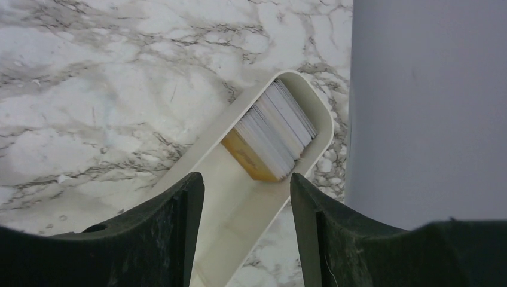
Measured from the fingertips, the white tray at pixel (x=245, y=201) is 183 millimeters away.
